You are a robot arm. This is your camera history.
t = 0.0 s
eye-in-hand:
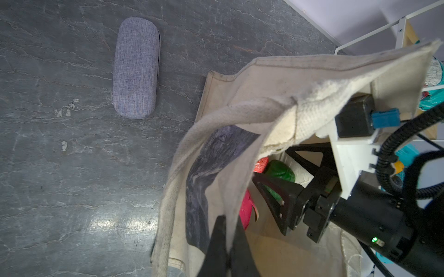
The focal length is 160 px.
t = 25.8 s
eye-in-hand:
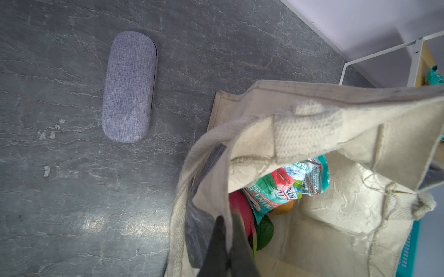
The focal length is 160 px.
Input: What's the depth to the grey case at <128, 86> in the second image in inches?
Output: The depth is 9.1 inches.
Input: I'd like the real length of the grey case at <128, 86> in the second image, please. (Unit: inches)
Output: Roughly 6.3 inches.
